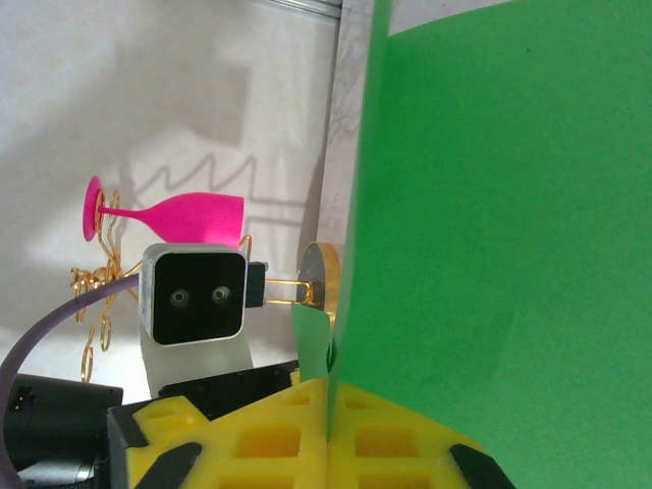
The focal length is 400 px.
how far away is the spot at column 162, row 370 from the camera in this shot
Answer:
18.9 centimeters
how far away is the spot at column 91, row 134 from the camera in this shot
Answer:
60.6 centimeters
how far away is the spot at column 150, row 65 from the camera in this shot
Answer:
62.2 centimeters
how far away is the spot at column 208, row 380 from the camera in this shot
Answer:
17.8 centimeters
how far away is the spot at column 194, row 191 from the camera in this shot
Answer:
66.4 centimeters
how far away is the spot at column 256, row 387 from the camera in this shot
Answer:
18.6 centimeters
